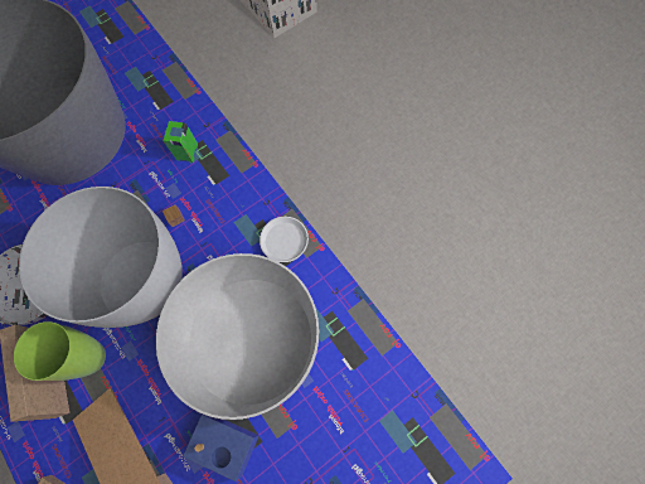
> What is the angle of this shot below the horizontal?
about 71 deg
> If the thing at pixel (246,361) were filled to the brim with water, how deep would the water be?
about 9cm
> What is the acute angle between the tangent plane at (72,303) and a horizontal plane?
about 81 deg
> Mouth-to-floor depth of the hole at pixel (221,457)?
about 2cm
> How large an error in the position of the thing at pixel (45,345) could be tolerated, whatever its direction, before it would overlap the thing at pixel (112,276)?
about 1cm
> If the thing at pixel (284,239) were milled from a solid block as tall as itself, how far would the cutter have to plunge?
about 1cm
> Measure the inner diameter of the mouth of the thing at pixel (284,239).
about 7cm
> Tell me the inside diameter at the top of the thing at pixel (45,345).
about 7cm
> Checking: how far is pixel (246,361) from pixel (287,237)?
about 20cm
